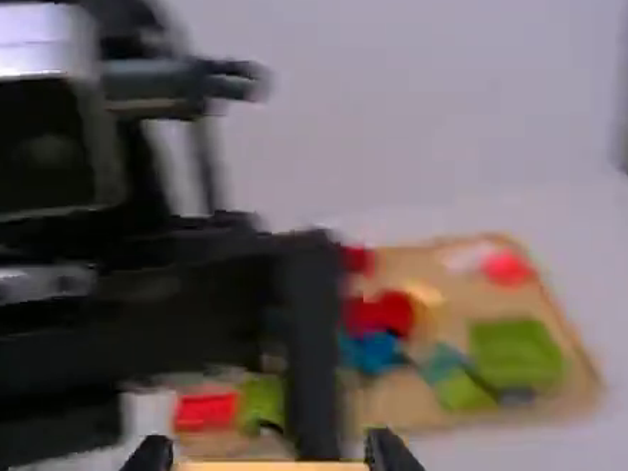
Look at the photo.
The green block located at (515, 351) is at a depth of 0.47 meters.
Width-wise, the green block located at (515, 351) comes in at 0.07 meters.
